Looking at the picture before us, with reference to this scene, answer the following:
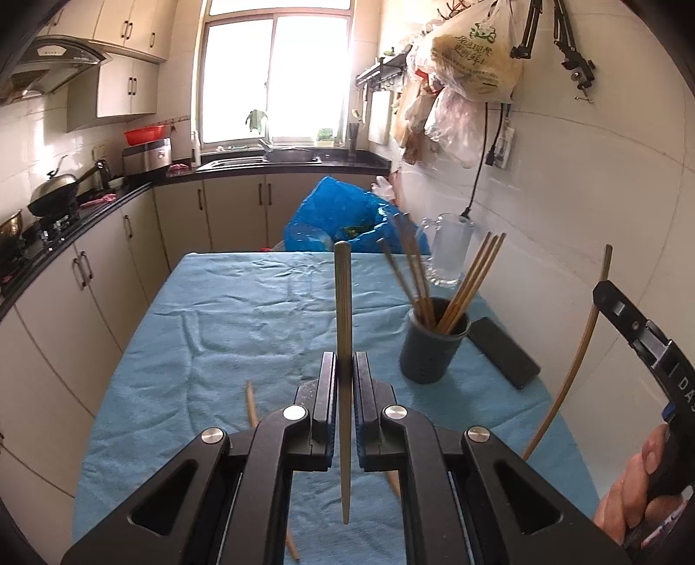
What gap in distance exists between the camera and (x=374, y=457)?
0.211 ft

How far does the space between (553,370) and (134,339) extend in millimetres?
832

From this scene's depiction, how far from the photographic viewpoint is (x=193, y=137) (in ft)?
4.831

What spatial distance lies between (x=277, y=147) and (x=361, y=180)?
29.01 inches

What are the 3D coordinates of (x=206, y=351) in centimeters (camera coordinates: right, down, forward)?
(-21.2, 9.2, 36.4)

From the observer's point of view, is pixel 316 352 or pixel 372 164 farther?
pixel 372 164

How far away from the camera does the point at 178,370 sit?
0.324m

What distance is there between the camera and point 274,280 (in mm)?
537

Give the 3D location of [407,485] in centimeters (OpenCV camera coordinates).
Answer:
(1.5, 4.8, 5.2)

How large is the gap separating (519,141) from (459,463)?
719mm

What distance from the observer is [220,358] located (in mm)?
358

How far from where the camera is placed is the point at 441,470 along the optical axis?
0.173 feet

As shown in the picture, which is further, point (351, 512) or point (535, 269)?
point (535, 269)

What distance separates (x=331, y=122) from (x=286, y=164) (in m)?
0.737

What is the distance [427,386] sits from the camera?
1.164 ft

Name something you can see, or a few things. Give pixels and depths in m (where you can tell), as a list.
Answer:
- blue bag [342,217]: 0.883 m
- dark cup [434,343]: 0.311 m
- blue cloth [243,313]: 0.446 m
- glass jug [449,252]
- black phone [504,352]: 0.403 m

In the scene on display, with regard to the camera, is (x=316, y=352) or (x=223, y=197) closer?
(x=316, y=352)

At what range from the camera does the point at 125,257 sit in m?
1.002
